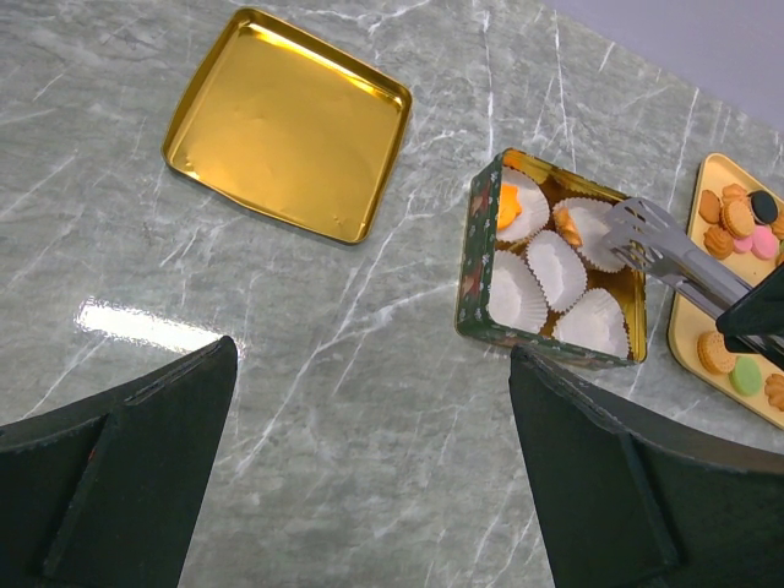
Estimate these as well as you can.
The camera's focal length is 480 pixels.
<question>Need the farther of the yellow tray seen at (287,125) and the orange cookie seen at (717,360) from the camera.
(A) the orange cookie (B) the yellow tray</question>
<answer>(A)</answer>
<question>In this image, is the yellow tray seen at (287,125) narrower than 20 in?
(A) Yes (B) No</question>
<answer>(A)</answer>
